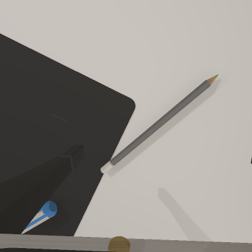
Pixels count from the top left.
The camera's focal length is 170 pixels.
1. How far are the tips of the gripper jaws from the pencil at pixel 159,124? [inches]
2.1 in
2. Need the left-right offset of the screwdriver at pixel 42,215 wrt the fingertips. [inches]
Left by 4.8 in
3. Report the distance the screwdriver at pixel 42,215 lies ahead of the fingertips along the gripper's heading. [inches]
1.6 in
